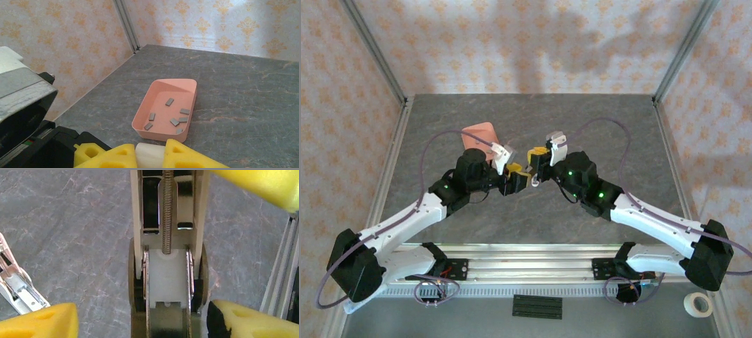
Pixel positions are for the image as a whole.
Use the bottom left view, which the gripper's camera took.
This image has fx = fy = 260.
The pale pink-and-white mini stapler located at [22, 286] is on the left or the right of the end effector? left
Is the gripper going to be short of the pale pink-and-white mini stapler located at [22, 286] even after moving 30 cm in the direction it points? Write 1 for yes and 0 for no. 0
